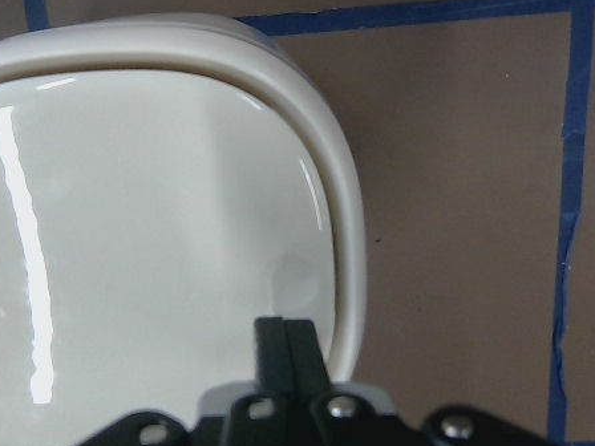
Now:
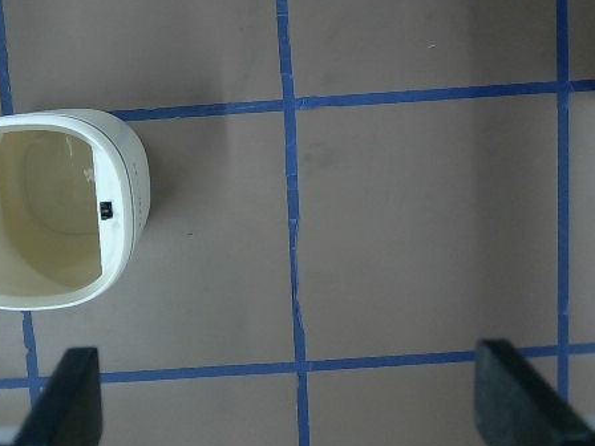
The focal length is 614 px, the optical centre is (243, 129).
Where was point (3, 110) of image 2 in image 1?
[30, 21]
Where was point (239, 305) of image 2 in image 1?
[458, 358]
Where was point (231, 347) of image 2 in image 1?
hidden
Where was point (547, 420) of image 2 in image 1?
on the gripper
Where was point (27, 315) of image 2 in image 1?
hidden
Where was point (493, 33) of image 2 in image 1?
out of view
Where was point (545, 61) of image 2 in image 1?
out of view
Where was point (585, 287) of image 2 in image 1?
out of view
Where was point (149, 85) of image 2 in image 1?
out of view
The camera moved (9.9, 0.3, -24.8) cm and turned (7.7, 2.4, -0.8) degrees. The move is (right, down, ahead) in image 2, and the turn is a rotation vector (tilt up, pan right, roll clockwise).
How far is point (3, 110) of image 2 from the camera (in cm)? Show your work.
In image 1: (30, 21)
Lens distortion: small
Corrected for the turn = (30, 21) rotated by (-7.7, -2.4, 0.8) degrees = (5, 100)
Parallax in y = 100 - 110 = -10 px
Pixels from centre = 100 - 129 = -29 px
Depth = (focal length × move down - pixels from centre × move ahead) / parallax = (614 × 0.3 - (-29) × (-24.8)) / (-10) = (184.2 - 719.2) / (-10) = -535 / (-10) = 53.5 cm
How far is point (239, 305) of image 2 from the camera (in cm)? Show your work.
In image 1: (458, 358)
Lens distortion: small
Corrected for the turn = (458, 358) rotated by (-7.7, -2.4, 0.8) degrees = (438, 457)
Parallax in x = 438 - 239 = 199 px
Pixels from centre = 438 - 243 = 195 px
Depth = (focal length × move right - pixels from centre × move ahead) / parallax = (614 × 9.9 - 195 × (-24.8)) / 199 = (6078.6 - (-4836)) / 199 = 10914.6 / 199 = 54.8 cm
